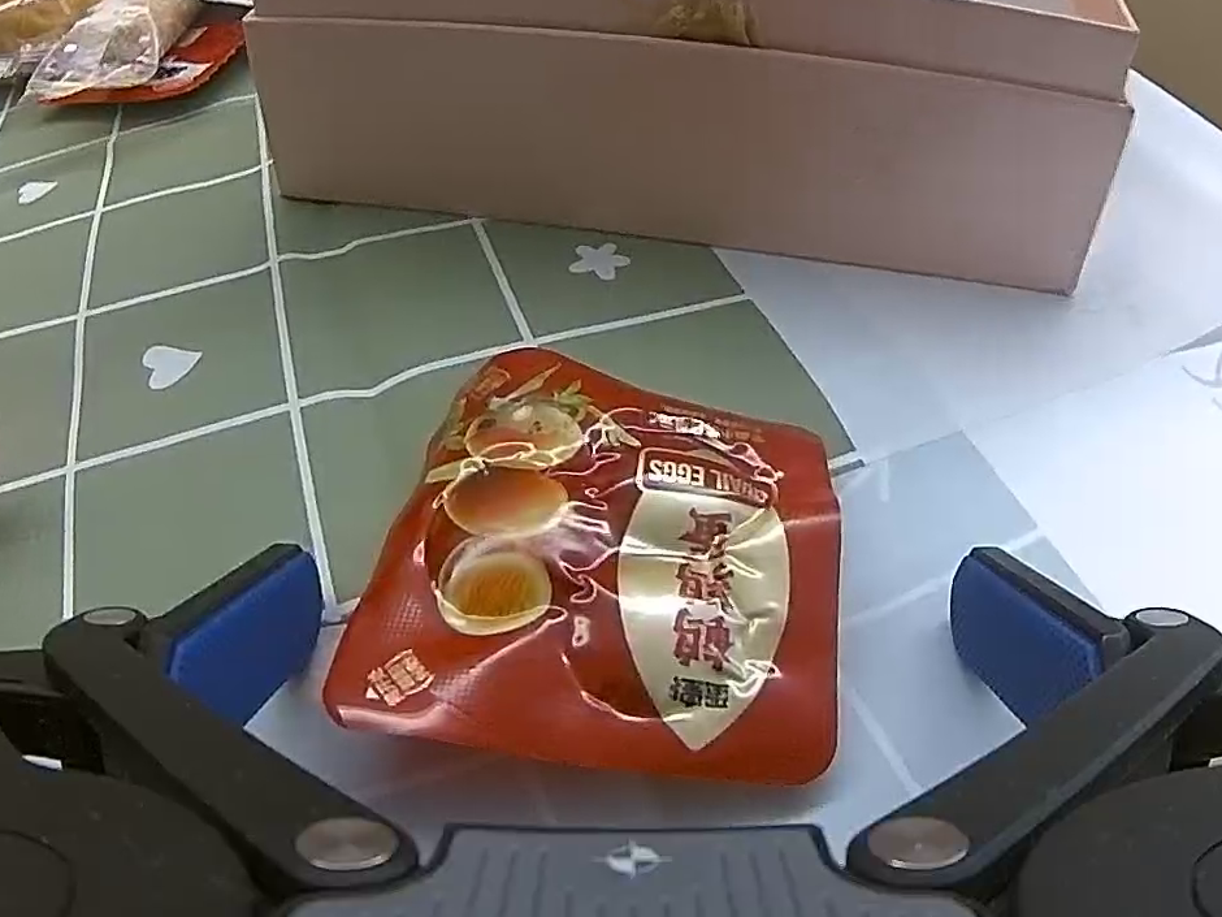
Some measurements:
Can you tell whether the red packet near (609,567) is broader than 11 cm? True or false? -> false
How far from the camera would you say the pink box is, in cm? -> about 20.2 cm
How far is the red packet near (609,567) from me, looking through this camera, in cm? -> about 13.9 cm
how far away is the red packet near (609,567) from the pink box near (450,51)
Use cm. -> about 11.9 cm
